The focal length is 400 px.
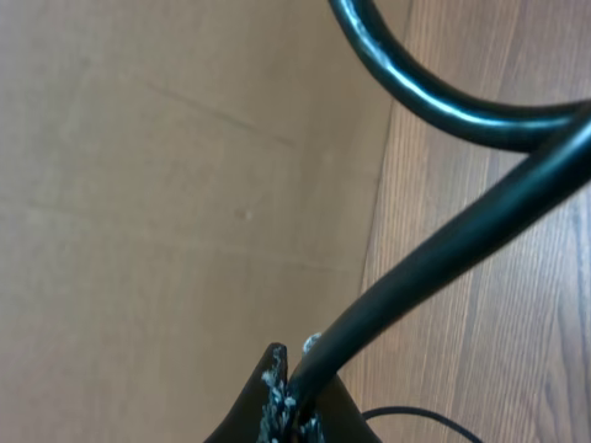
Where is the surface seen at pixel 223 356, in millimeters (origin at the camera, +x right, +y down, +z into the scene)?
(-82, 154, 457)

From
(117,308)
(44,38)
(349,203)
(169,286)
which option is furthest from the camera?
(349,203)

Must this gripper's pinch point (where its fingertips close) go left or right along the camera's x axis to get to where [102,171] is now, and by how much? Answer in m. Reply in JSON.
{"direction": "left", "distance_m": 0.171}

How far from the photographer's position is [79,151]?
341 mm

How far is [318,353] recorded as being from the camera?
0.237 ft

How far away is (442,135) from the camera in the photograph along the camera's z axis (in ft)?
1.783

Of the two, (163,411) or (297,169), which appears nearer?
(163,411)

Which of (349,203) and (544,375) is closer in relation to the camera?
(544,375)

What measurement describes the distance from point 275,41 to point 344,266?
0.310m

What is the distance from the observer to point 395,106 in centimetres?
60.6

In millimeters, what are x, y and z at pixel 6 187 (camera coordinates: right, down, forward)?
(-223, -26, 310)

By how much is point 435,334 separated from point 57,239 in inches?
17.14

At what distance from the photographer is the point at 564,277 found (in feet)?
1.356

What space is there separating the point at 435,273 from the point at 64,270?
0.357 metres

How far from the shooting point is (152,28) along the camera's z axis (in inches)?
14.52

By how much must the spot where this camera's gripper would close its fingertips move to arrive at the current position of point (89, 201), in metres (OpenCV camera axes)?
(-0.180, -0.051, 0.254)

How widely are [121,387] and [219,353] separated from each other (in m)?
0.107

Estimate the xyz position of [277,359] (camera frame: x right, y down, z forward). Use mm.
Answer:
(-4, 29, 82)

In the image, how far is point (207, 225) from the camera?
428mm

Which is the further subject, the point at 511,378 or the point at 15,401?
the point at 511,378

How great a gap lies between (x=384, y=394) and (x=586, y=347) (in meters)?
0.256

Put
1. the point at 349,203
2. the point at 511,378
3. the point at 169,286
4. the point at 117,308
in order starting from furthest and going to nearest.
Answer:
the point at 349,203, the point at 511,378, the point at 169,286, the point at 117,308

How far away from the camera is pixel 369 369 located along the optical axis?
571mm

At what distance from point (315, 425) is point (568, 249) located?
0.455 m

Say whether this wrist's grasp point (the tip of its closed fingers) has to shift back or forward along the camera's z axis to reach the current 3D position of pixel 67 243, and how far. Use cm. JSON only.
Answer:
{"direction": "forward", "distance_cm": 24.6}

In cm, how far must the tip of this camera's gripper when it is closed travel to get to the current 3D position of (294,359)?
46.1

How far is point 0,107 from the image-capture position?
0.992 ft
